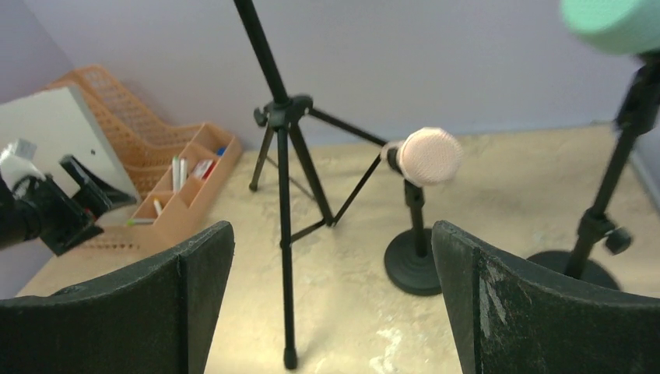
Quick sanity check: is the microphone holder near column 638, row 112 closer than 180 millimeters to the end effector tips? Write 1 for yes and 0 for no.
0
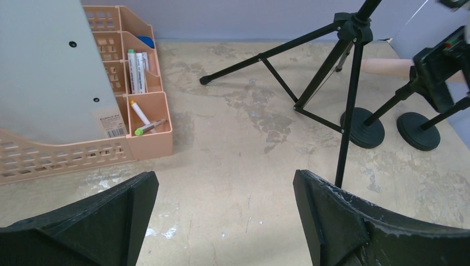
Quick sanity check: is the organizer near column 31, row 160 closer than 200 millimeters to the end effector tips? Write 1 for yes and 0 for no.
0
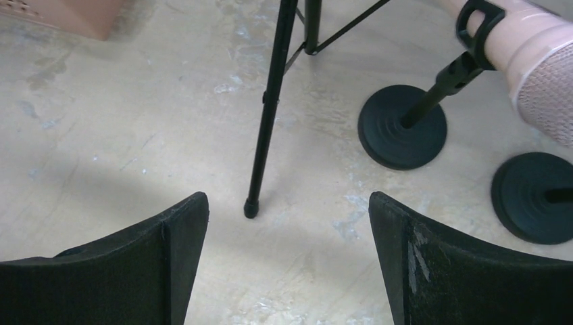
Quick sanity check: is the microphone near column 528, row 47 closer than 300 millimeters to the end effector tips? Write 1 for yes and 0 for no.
1
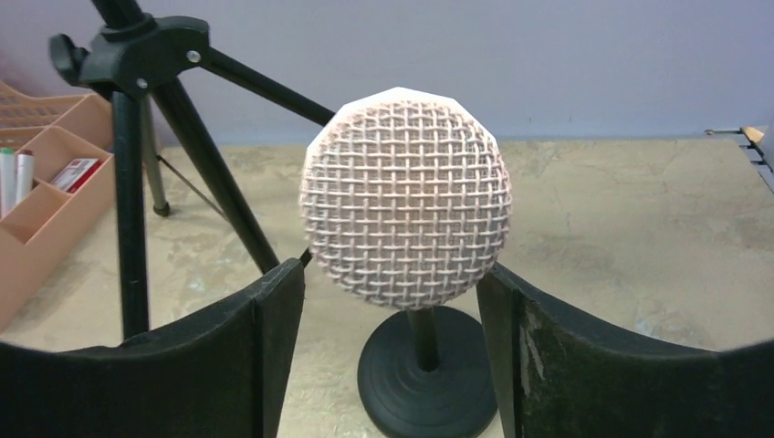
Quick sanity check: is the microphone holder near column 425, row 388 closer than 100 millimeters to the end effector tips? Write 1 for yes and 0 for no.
0
